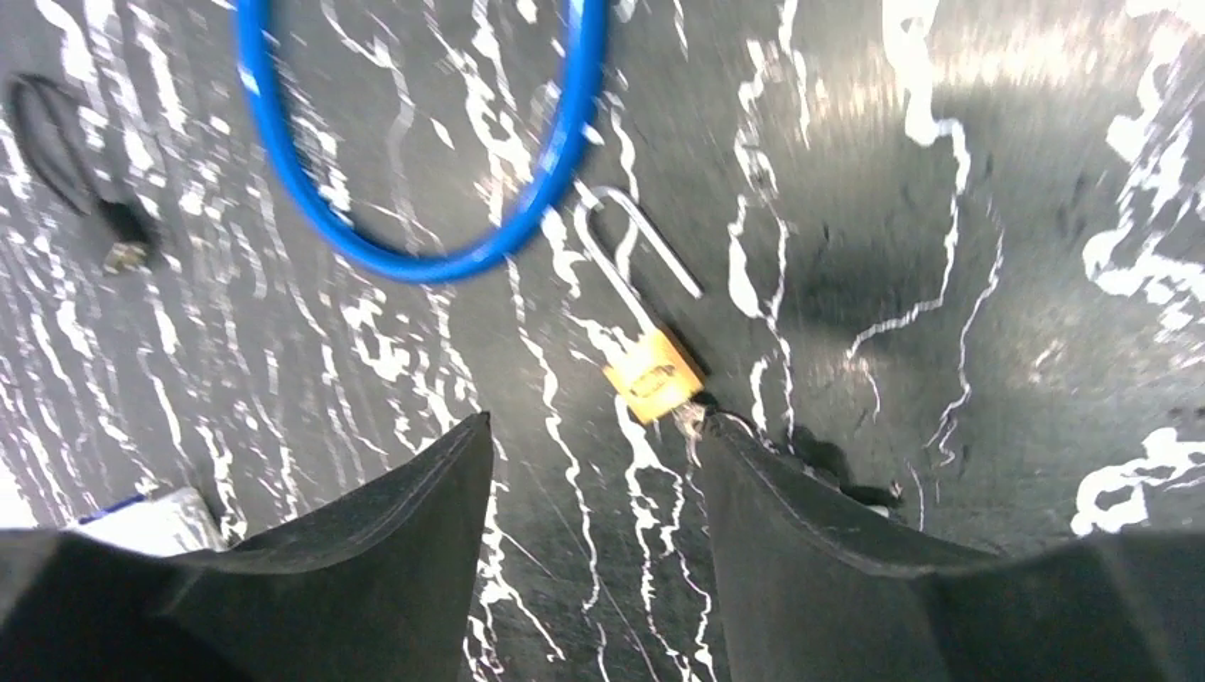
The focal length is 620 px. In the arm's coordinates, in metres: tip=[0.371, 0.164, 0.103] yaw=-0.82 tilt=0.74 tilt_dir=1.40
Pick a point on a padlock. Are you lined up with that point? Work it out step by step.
Padlock: at (654, 372)
Where the gripper would land if it went straight down: (695, 331)
Gap right in the image ≈ -0.012 m
Gap up in the image ≈ -0.014 m
Image right, in the arm's axes = (cos(yaw), sin(yaw)) = (cos(-0.82), sin(-0.82)) = (0.682, -0.731)
Image up, in the arm's axes = (-sin(yaw), cos(yaw)) = (0.731, 0.682)
Move = gap right × image right + gap up × image up = -0.012 × (0.682, -0.731) + (-0.014) × (0.731, 0.682) = (-0.018, -0.001) m
Target = tip + move = (0.371, 0.164) + (-0.018, -0.001) = (0.353, 0.163) m
Distance to move = √((-0.018)² + (-0.001)²) = 0.018 m
Lined up (within 0.02 m)? 0.018 < 0.02, so yes
